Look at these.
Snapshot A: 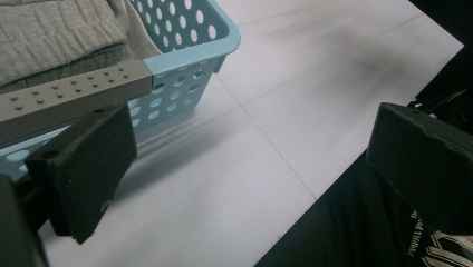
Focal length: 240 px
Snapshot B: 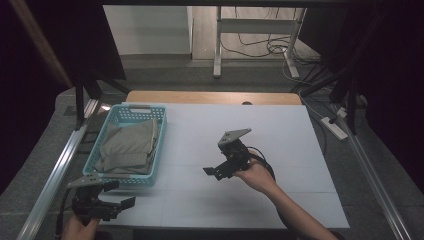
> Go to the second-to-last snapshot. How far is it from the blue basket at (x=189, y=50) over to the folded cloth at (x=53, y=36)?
Approximately 9.6 centimeters
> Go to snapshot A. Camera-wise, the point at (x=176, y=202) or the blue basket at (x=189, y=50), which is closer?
The blue basket at (x=189, y=50)
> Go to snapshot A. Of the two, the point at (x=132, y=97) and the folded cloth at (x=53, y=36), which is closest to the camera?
The point at (x=132, y=97)
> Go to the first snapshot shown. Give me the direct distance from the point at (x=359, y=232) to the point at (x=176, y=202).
Approximately 21.5 centimeters
